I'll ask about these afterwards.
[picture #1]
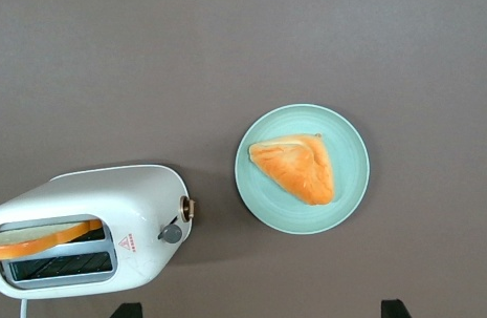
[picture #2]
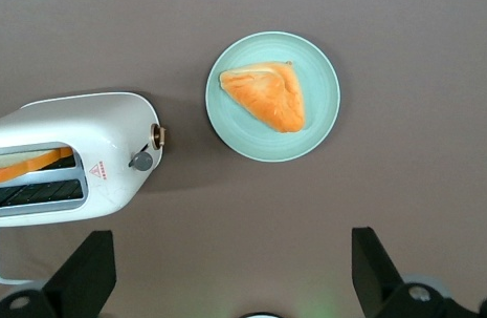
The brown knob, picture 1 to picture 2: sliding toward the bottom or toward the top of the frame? toward the top
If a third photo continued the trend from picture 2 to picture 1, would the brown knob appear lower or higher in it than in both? lower
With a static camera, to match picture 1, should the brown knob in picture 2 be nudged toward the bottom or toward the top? toward the bottom
